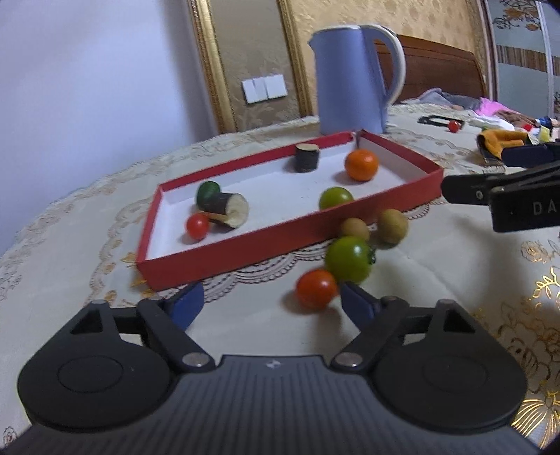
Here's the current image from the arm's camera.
Q: Tell me the distance from the viewpoint to the small red tomato at 198,226.
A: 25.6 cm
Q: Give me the depth of the point at 350,72.
A: 42.6 cm
Q: What depth does the camera see the point at 326,204 at?
A: 23.5 cm
Q: between the red tray at 280,242 and the green tomato at 349,259 which is further from camera
A: the red tray
